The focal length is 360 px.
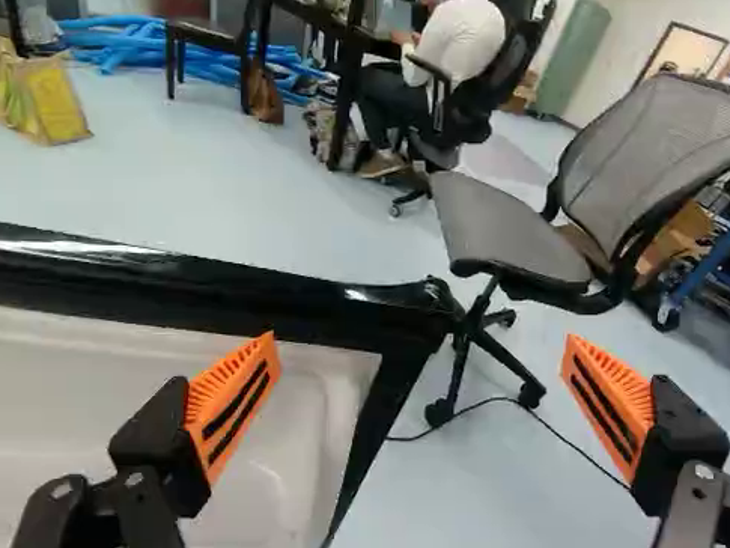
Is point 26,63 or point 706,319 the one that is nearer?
point 26,63

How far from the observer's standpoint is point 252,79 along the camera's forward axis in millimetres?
2636

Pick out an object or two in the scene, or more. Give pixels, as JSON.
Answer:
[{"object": "mesh chair", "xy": [527, 240]}]

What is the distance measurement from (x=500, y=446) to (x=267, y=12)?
114.44 inches

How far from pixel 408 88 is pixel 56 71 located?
1.587m

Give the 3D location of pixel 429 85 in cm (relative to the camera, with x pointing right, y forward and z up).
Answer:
(32.1, 172.1, 92.8)

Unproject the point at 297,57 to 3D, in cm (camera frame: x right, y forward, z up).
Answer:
(-59.3, 332.0, 194.3)

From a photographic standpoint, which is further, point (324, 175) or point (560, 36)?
point (560, 36)

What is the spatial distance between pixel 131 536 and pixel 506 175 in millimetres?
3648

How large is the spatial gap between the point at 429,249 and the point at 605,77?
5.548 metres

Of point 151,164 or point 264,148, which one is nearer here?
point 151,164

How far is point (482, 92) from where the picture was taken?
161.5cm

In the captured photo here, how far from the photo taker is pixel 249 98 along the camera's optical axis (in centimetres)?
266.4

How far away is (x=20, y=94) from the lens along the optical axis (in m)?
1.686

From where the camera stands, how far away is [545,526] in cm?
88.6

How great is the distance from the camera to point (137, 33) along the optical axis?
9.475 feet

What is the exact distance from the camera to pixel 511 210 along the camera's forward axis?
1060 millimetres

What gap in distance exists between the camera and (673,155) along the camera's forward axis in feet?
2.489
